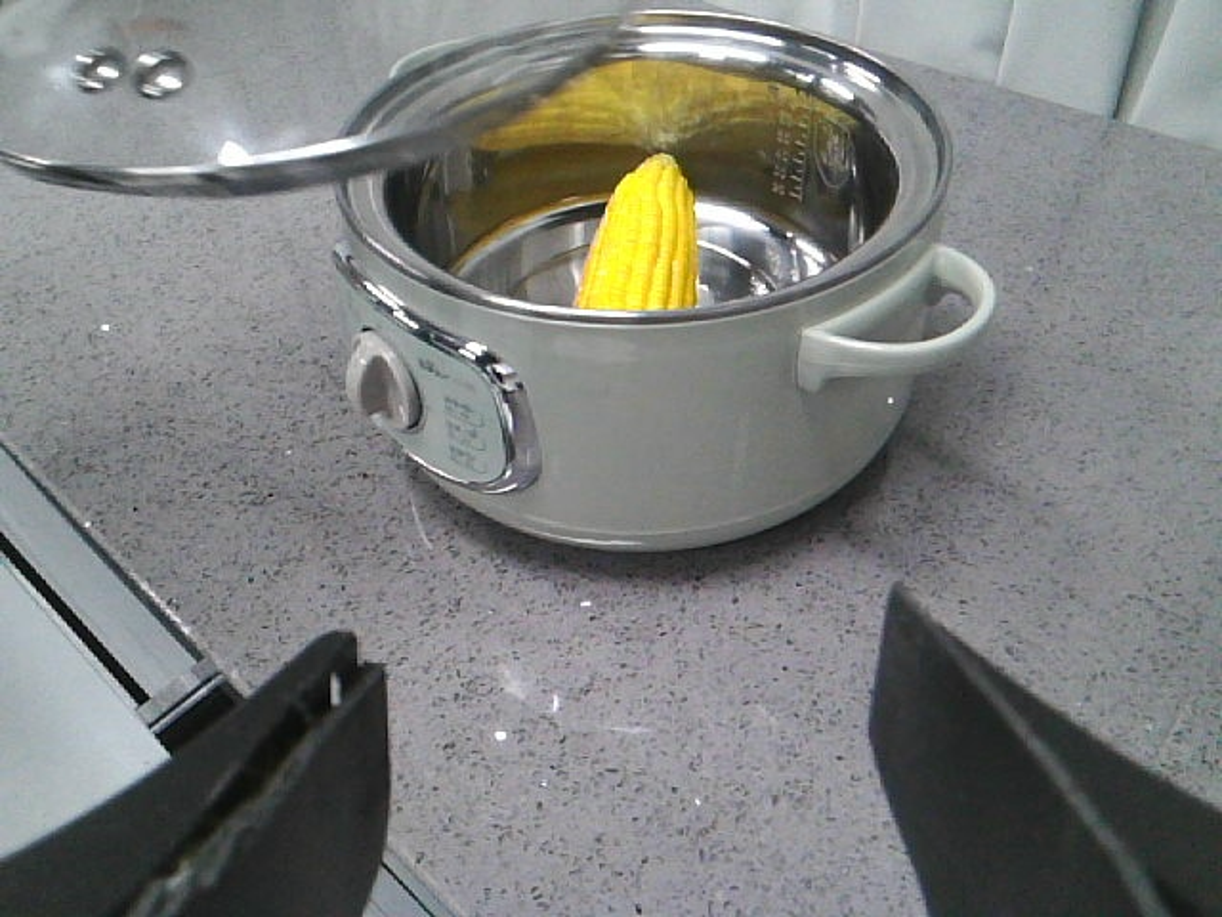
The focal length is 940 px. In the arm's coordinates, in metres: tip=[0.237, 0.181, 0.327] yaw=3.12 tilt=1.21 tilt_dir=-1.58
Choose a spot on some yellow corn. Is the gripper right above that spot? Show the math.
Yellow corn: at (638, 237)
Spot straight below the gripper: below the image
Offset right in the image ~ 0.007 m
Offset up in the image ~ 0.293 m
Image right, in the arm's axes = (cos(yaw), sin(yaw)) = (cos(3.12), sin(3.12)) = (-1.000, 0.022)
Image up, in the arm's axes = (-sin(yaw), cos(yaw)) = (-0.022, -1.000)
Move = offset right * image right + offset up * image up = 0.007 * (-1.000, 0.022) + 0.293 * (-0.022, -1.000) = (-0.013, -0.293) m
Goal = tip + move = (0.237, 0.181) + (-0.013, -0.293) = (0.224, -0.112) m
Distance to move = sqrt((-0.013)**2 + (-0.293)**2) = 0.293 m
Lined up (within 0.02 m)? 0.293 >= 0.02, so no
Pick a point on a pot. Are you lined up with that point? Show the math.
Pot: at (650, 438)
Spot straight below the gripper: below the image
Offset right in the image ~ 0.007 m
Offset up in the image ~ 0.177 m
Image right, in the arm's axes = (cos(yaw), sin(yaw)) = (cos(3.12), sin(3.12)) = (-1.000, 0.022)
Image up, in the arm's axes = (-sin(yaw), cos(yaw)) = (-0.022, -1.000)
Move = offset right * image right + offset up * image up = 0.007 * (-1.000, 0.022) + 0.177 * (-0.022, -1.000) = (-0.011, -0.177) m
Goal = tip + move = (0.237, 0.181) + (-0.011, -0.177) = (0.226, 0.004) m
Distance to move = sqrt((-0.011)**2 + (-0.177)**2) = 0.177 m
Lined up (within 0.02 m)? 0.177 >= 0.02, so no
